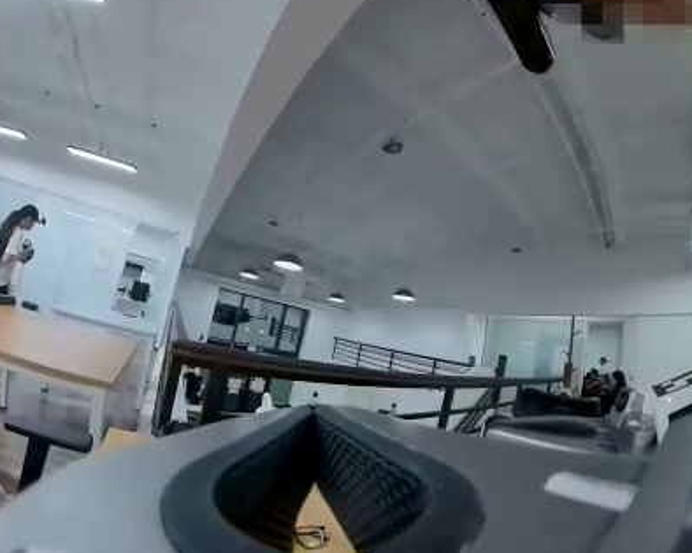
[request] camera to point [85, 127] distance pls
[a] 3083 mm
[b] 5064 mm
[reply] a
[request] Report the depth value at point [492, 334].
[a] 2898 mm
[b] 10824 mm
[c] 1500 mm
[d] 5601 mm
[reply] d
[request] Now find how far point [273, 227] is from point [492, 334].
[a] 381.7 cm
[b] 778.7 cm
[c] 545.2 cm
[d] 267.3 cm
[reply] c
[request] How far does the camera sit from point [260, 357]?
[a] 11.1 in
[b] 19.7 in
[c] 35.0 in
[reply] c
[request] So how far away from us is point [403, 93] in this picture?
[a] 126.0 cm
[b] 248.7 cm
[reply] b
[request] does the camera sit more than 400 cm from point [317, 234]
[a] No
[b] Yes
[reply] b
